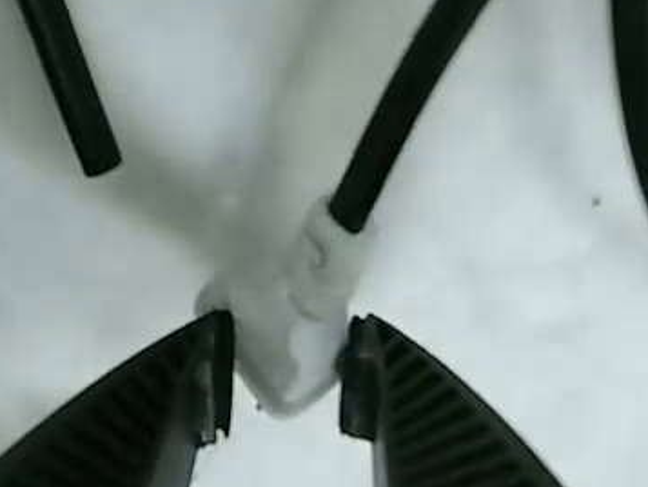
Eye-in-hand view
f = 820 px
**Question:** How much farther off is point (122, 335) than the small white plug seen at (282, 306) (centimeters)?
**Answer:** 2.4

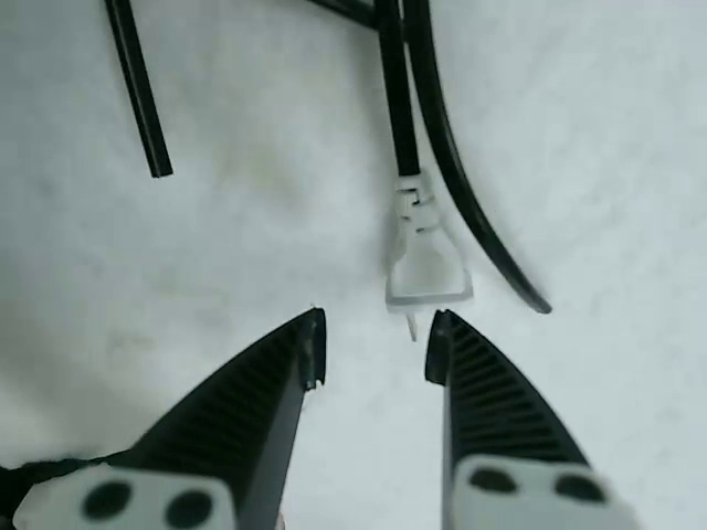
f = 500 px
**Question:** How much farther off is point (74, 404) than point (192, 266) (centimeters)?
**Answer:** 4.1

